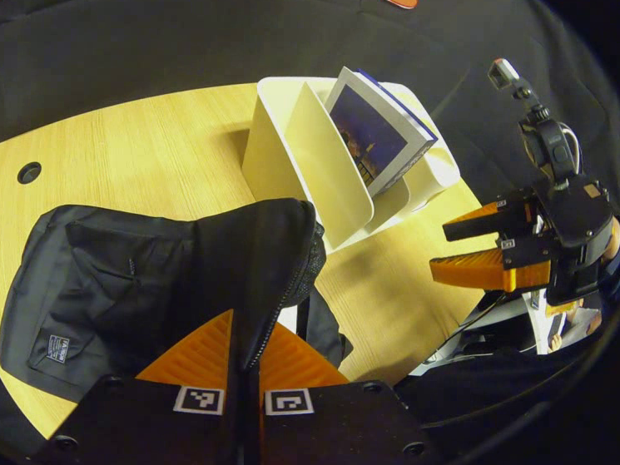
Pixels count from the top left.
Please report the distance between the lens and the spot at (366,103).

29.8 centimeters

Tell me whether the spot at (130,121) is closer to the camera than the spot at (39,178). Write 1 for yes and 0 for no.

0

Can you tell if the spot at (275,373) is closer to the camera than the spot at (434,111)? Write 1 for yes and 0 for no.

1

